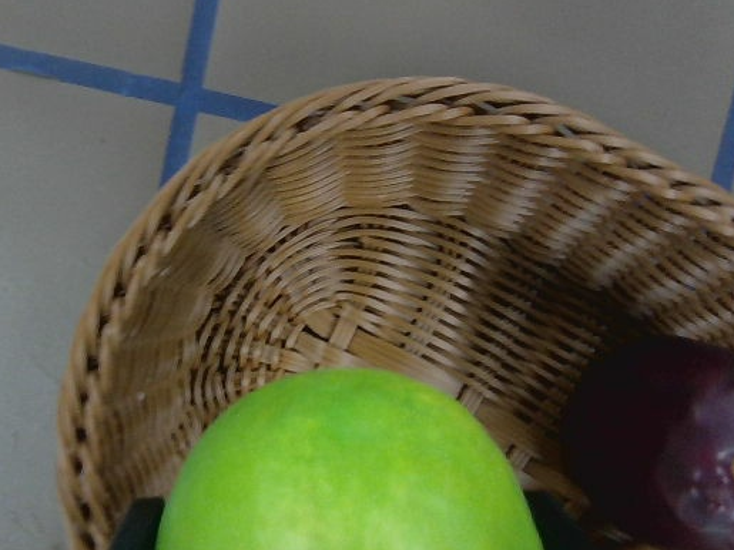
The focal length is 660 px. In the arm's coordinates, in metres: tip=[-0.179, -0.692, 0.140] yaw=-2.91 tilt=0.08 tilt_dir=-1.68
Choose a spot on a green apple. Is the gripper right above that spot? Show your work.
Green apple: pixel (347, 493)
Going straight down, the gripper lands at: (336, 517)
Error right in the image ≈ -0.001 m
Error up in the image ≈ 0.018 m
Image right, in the arm's axes = (cos(yaw), sin(yaw)) = (cos(-2.91), sin(-2.91)) = (-0.973, -0.230)
Image up, in the arm's axes = (-sin(yaw), cos(yaw)) = (0.230, -0.973)
Move = error right · image right + error up · image up = -0.001 · (-0.973, -0.230) + 0.018 · (0.230, -0.973) = (0.005, -0.017) m
Goal = tip + move = (-0.179, -0.692) + (0.005, -0.017) = (-0.174, -0.709) m
Length of the move = √(0.005² + (-0.017)²) = 0.018 m
Lined up (within 0.02 m)? 0.018 < 0.02, so yes
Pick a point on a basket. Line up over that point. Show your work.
Basket: pixel (451, 232)
Going straight down, the gripper lands at: (336, 517)
Error right in the image ≈ 0.060 m
Error up in the image ≈ 0.072 m
Image right, in the arm's axes = (cos(yaw), sin(yaw)) = (cos(-2.91), sin(-2.91)) = (-0.973, -0.230)
Image up, in the arm's axes = (-sin(yaw), cos(yaw)) = (0.230, -0.973)
Move = error right · image right + error up · image up = 0.060 · (-0.973, -0.230) + 0.072 · (0.230, -0.973) = (-0.042, -0.084) m
Goal = tip + move = (-0.179, -0.692) + (-0.042, -0.084) = (-0.221, -0.776) m
Length of the move = √((-0.042)² + (-0.084)²) = 0.094 m
Lined up before moving (within 0.02 m)? 0.094 ≥ 0.02, so no
